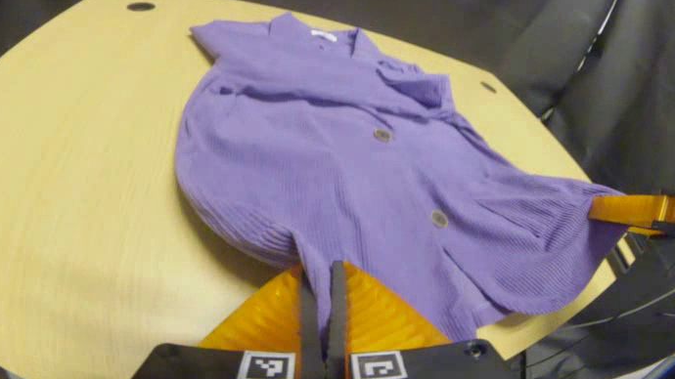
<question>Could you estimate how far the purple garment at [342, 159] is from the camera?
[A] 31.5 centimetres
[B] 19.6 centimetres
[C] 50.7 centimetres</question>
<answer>[A] 31.5 centimetres</answer>
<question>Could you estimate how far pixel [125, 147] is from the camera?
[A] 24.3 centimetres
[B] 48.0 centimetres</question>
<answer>[A] 24.3 centimetres</answer>
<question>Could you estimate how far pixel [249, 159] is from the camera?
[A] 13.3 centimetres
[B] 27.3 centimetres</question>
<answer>[B] 27.3 centimetres</answer>
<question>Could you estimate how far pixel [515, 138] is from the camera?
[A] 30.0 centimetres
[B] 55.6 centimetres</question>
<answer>[B] 55.6 centimetres</answer>
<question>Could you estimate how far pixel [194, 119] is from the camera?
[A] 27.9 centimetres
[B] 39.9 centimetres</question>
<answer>[A] 27.9 centimetres</answer>
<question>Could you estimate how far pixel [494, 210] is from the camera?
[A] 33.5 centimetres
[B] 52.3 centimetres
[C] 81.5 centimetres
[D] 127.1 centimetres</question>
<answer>[A] 33.5 centimetres</answer>
